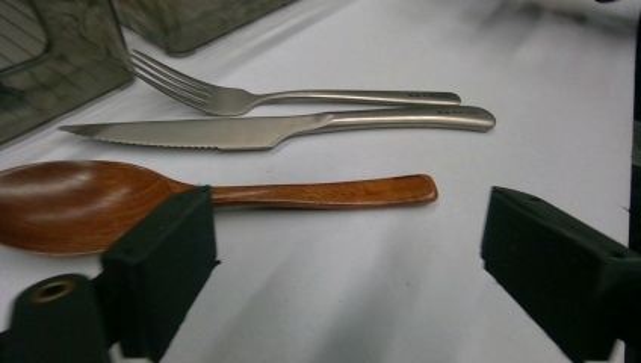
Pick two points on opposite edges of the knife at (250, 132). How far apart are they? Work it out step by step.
Physical span ≈ 21.4 cm
Edge pixels: (99, 140), (495, 120)
Span in pixels = sqrt((495 - 99)^2 + (140 - 120)^2) = 397 px
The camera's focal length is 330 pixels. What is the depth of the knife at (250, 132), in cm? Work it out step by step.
Depth = focal length * physical span / span in pixels = 330 * 21.4 / 397 = 17.8 cm
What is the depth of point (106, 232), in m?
0.12
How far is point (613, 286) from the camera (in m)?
0.06
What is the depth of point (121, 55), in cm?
16.8
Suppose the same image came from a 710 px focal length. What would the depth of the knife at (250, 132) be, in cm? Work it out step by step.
Depth = focal length * physical span / span in pixels = 710 * 21.4 / 397 = 38.3 cm
